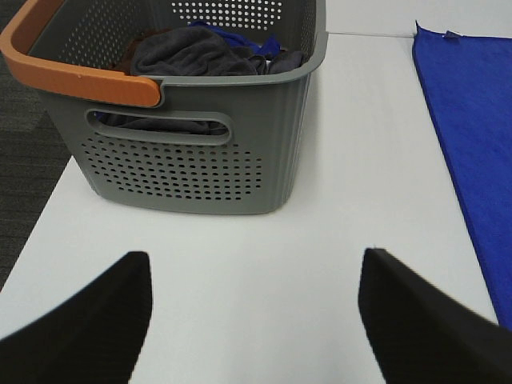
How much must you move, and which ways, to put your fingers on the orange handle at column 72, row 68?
12.8 centimeters left, 4.2 centimeters up, 19.6 centimeters forward.
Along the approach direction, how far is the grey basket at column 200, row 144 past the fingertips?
21.6 centimeters.
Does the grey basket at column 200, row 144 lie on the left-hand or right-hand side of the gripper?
Left.
